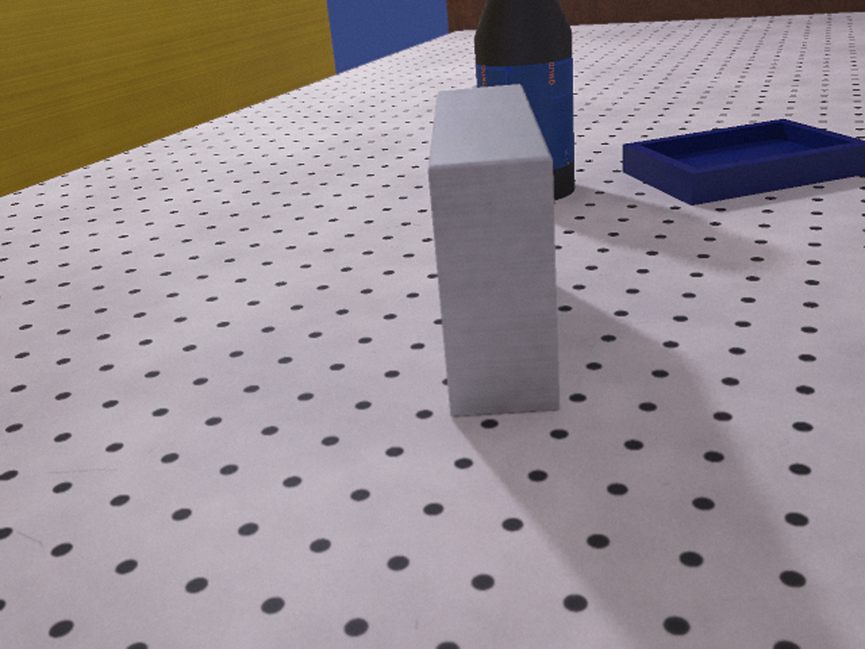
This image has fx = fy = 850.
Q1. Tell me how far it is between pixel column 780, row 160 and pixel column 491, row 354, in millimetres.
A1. 225

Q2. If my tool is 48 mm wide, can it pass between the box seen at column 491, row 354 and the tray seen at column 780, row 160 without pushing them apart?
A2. Yes

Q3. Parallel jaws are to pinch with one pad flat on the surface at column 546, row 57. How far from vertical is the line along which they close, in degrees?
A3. 89

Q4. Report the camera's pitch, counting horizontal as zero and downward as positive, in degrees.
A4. 25

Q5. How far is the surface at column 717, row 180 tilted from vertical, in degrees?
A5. 0

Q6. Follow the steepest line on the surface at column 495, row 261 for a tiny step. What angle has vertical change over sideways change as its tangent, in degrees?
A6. 90

